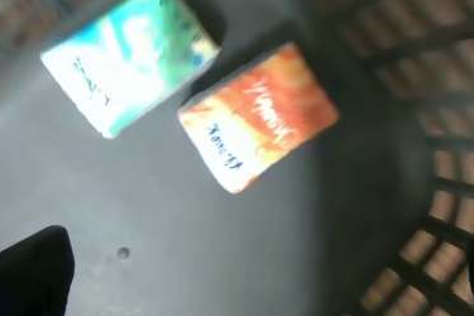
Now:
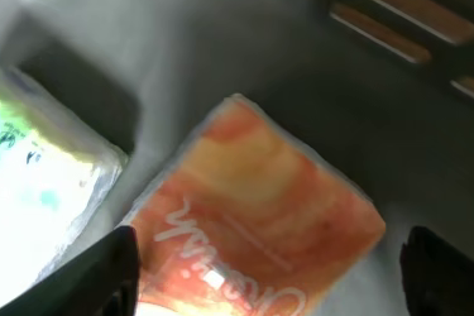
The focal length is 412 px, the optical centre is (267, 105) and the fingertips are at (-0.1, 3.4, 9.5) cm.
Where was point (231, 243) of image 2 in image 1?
[278, 102]
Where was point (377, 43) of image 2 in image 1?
[350, 43]
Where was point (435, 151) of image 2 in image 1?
[357, 100]
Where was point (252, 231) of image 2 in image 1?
[287, 99]
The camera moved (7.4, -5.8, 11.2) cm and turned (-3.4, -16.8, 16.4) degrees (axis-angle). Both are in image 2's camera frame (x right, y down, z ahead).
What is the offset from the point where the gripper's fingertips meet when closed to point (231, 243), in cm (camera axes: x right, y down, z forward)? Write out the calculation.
In image 1: (278, 102)
Lens distortion: small
Without the rotation = (278, 102) rotated by (3.4, 16.8, -16.4) degrees = (397, 56)
Disparity in y = 56 - 243 = -187 px
Pixels from centre = 56 - 105 = -49 px
Depth = (focal length * move down - pixels from centre * move ahead) / disparity = (412 * (-5.8) - (-49) * 11.2) / (-187) = (-2389.6 - (-548.8)) / (-187) = -1840.8 / (-187) = 9.8 cm
Right of the camera = (x - centre x) * depth / focal length = (231 - 267) * 9.8 / 412 = -0.9 cm
Down from the camera = (y - centre y) * depth / focal length = (243 - 105) * 9.8 / 412 = 3.3 cm
From the fingertips = (right, down, depth) - fingertips = (-0.9, 3.3, 9.8) - (-0.1, 3.4, 9.5) = (-0.8, -0.1, 0.3) cm
If I closed now, would that point be between the fingertips? yes
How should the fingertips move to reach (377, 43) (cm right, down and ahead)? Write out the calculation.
In image 1: (350, 43)
Lens distortion: small
Without the rotation = (350, 43) rotated by (3.4, 16.8, -16.4) degrees = (460, -32)
Disparity in x = 460 - 377 = 83 px
Pixels from centre = 460 - 267 = 193 px
Depth = (focal length * move right - pixels from centre * move ahead) / disparity = (412 * 7.4 - 193 * 11.2) / 83 = (3048.8 - 2161.6) / 83 = 887.2 / 83 = 10.7 cm
Right of the camera = (x - centre x) * depth / focal length = (377 - 267) * 10.7 / 412 = 2.9 cm
Down from the camera = (y - centre y) * depth / focal length = (43 - 105) * 10.7 / 412 = -1.6 cm
From the fingertips = (right, down, depth) - fingertips = (2.9, -1.6, 10.7) - (-0.1, 3.4, 9.5) = (3.0, -5.0, 1.2) cm
If I closed now, would that point be between the fingertips? no
